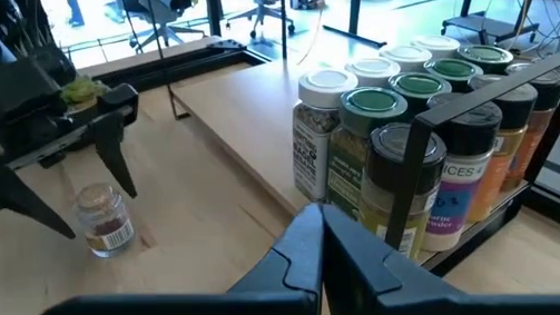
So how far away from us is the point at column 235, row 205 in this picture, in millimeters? 386
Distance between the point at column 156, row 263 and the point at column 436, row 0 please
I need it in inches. 176.4
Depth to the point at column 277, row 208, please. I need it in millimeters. 380
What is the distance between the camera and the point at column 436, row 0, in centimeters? 395.9
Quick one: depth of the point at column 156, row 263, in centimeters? 32.8
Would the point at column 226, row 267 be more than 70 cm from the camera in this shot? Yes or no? no
